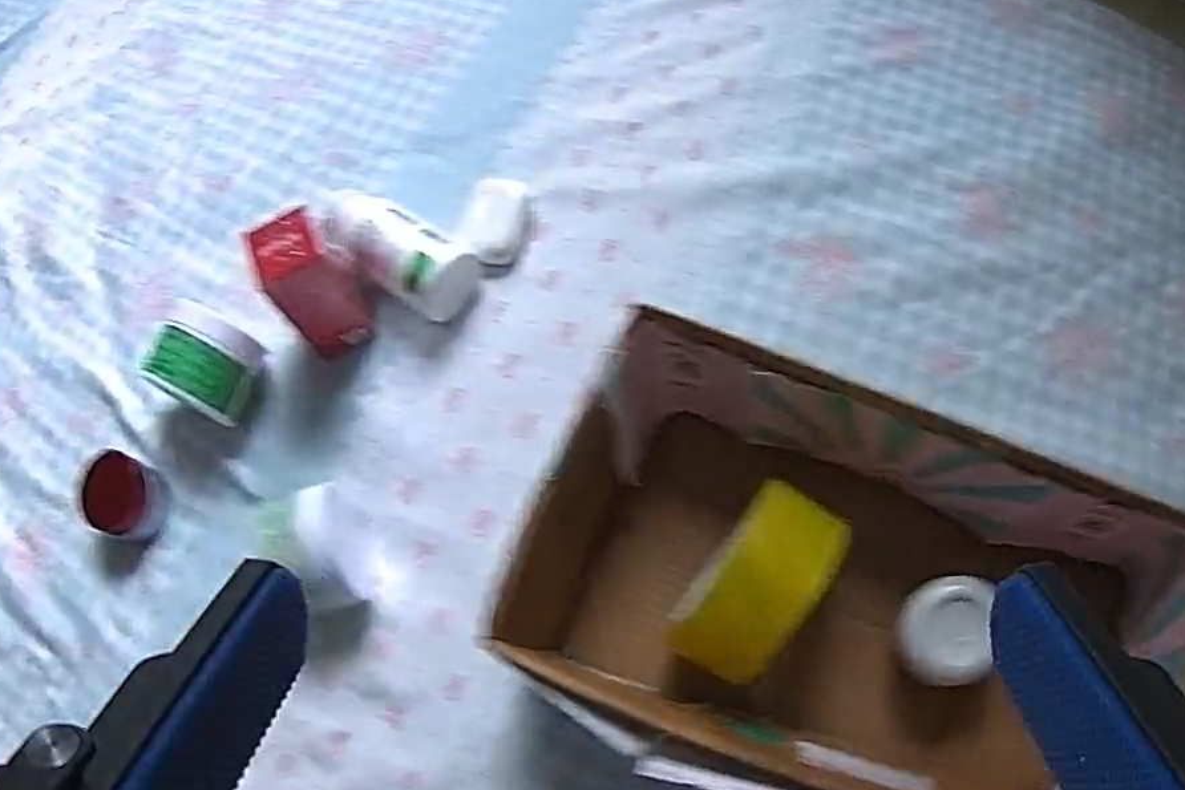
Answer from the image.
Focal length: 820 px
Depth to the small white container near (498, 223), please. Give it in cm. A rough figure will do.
48 cm, roughly.
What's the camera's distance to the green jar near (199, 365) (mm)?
405 mm from the camera.
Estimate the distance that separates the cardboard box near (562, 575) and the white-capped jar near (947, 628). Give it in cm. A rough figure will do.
approx 18 cm
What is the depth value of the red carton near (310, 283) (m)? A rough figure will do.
Looks like 0.40 m.
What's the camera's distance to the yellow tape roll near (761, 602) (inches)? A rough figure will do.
The yellow tape roll near (761, 602) sits about 12 in away.
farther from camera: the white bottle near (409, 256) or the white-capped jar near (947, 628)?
That would be the white bottle.
